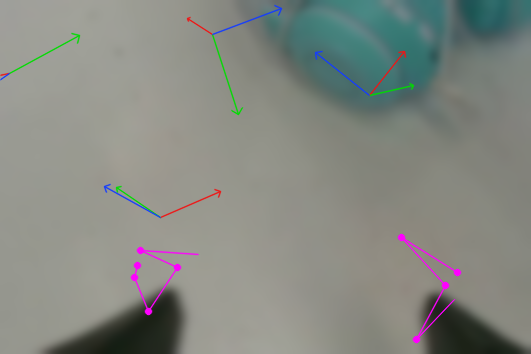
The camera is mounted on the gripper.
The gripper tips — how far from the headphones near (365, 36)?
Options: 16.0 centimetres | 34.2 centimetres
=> 16.0 centimetres
